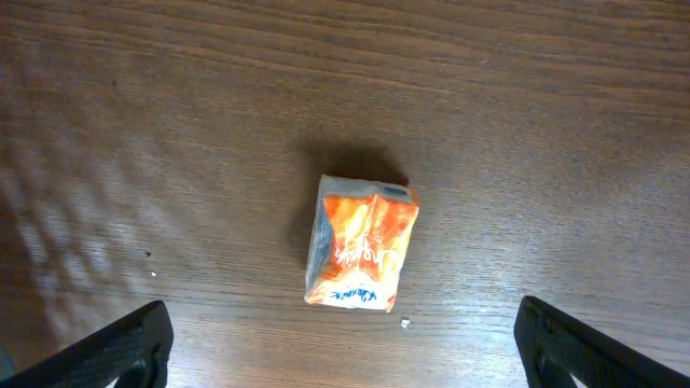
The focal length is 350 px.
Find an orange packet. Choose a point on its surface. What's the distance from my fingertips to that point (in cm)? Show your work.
Where the fingertips would meet: at (342, 318), depth ≈ 9.5 cm
Orange packet: at (368, 210), depth ≈ 17.5 cm
Ahead = object depth - fingertip depth = 17.5 - 9.5 = 8.0 cm
Right of the fingertips ≈ 1.2 cm
Down from the fingertips ≈ -2.6 cm
Straight-line distance = sqrt(ahead^2 + right^2 + down^2) = sqrt(8.0^2 + 1.2^2 + (-2.6)^2) = 8.5 cm
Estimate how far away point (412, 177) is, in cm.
19.6
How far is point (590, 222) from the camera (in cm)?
20.5
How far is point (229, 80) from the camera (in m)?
0.176
